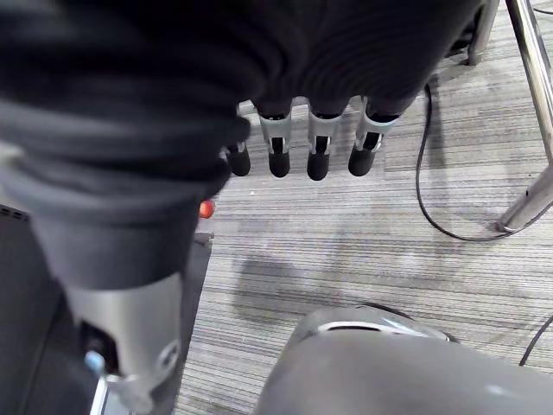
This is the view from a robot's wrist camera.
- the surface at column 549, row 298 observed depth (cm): 42.8
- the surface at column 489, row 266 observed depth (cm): 47.4
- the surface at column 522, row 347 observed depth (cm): 41.9
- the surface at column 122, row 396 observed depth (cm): 7.3
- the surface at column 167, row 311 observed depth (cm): 7.0
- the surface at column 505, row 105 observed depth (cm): 54.0
